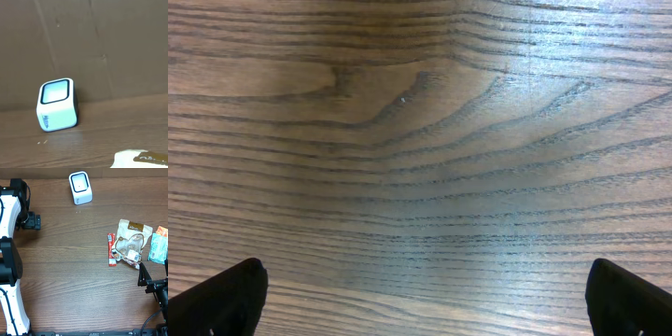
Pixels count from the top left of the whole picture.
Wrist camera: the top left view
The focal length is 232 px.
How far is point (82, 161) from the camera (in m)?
0.422
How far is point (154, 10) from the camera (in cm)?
53.0
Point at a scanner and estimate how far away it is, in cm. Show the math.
Pixel: (57, 105)
Opposite edges: (36, 108), (76, 101)
Size in the image = √((76 - 36)² + (108 - 101)²) = 41 px
Physical size ≈ 9.4 cm
Distance from the camera = focal length × physical size / size in the image = 232 × 9.4 / 41 = 53.2 cm
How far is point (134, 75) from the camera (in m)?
0.614
